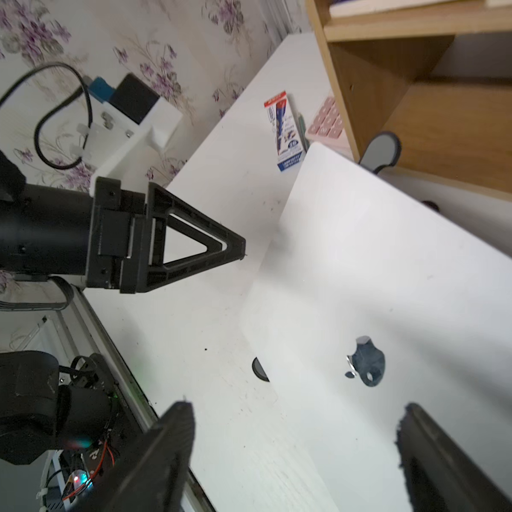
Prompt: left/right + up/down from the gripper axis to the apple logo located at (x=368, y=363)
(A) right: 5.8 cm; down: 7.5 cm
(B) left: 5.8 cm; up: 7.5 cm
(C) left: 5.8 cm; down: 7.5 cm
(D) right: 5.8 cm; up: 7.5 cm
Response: A

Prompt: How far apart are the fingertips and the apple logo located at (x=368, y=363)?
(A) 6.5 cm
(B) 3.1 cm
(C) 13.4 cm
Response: C

